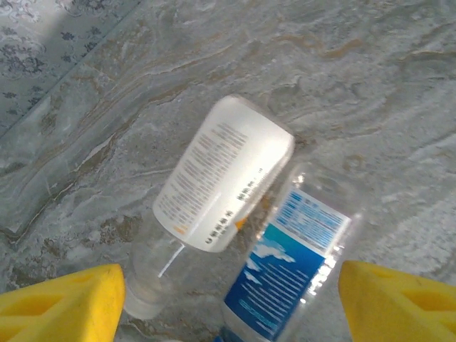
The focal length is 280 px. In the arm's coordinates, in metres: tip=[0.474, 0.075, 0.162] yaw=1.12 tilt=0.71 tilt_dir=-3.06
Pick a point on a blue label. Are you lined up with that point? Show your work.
Blue label: at (287, 256)
Spot straight below the gripper: (287, 247)
Error right in the picture ≈ -0.001 m
Error up in the picture ≈ -0.006 m
Picture right, in the arm's axes = (cos(yaw), sin(yaw)) = (cos(1.12), sin(1.12)) = (0.436, 0.900)
Picture up, in the arm's axes = (-sin(yaw), cos(yaw)) = (-0.900, 0.436)
Move = error right · picture right + error up · picture up = -0.001 · (0.436, 0.900) + (-0.006) · (-0.900, 0.436) = (0.005, -0.004) m
Goal = tip + move = (0.474, 0.075) + (0.005, -0.004) = (0.479, 0.071) m
Distance to move = √(0.005² + (-0.004)²) = 0.006 m
Lined up (within 0.02 m)? 0.006 < 0.02, so yes
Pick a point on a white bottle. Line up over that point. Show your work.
White bottle: at (239, 149)
Spot straight below the gripper: (287, 247)
Error right in the picture ≈ -0.024 m
Error up in the picture ≈ 0.062 m
Picture right, in the arm's axes = (cos(yaw), sin(yaw)) = (cos(1.12), sin(1.12)) = (0.436, 0.900)
Picture up, in the arm's axes = (-sin(yaw), cos(yaw)) = (-0.900, 0.436)
Move = error right · picture right + error up · picture up = -0.024 · (0.436, 0.900) + 0.062 · (-0.900, 0.436) = (-0.066, 0.005) m
Goal = tip + move = (0.474, 0.075) + (-0.066, 0.005) = (0.408, 0.080) m
Distance to move = √((-0.066)² + 0.005²) = 0.066 m
Lined up before moving (within 0.02 m)? 0.066 ≥ 0.02, so no
